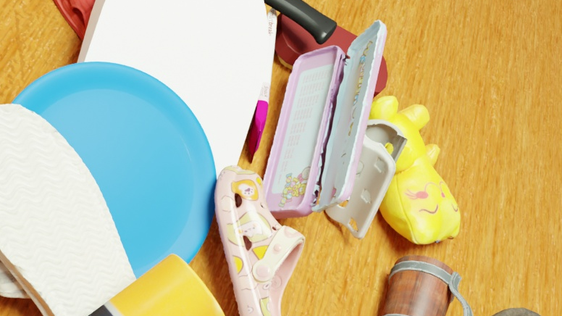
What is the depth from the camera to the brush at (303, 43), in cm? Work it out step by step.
Edges: (276, 35), (387, 70)
Physical span across the line of sight ≈ 15.6 cm
Apparent span = √((387 − 276)² + (70 − 35)²) = 116 px
Focal length ≈ 660 px
Distance from the camera = focal length × physical span / apparent span = 660 × 15.6 / 116 = 88.8 cm
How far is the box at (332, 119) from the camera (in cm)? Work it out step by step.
Edges: (382, 22), (274, 216)
Physical span across the line of sight ≈ 24.6 cm
Apparent span = √((382 − 274)² + (216 − 22)²) = 222 px
Distance from the camera = focal length × physical span / apparent span = 660 × 24.6 / 222 = 73.1 cm
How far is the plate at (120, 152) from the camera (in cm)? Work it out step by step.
Edges: (53, 70), (189, 262)
Physical span across the line of sight ≈ 22.6 cm
Apparent span = √((189 − 53)² + (262 − 70)²) = 235 px
Distance from the camera = focal length × physical span / apparent span = 660 × 22.6 / 235 = 63.5 cm
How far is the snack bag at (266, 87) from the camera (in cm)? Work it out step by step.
Edges: (276, 10), (252, 159)
Physical span across the line of sight ≈ 18.1 cm
Apparent span = √((276 − 252)² + (159 − 10)²) = 151 px
Distance from the camera = focal length × physical span / apparent span = 660 × 18.1 / 151 = 79.1 cm
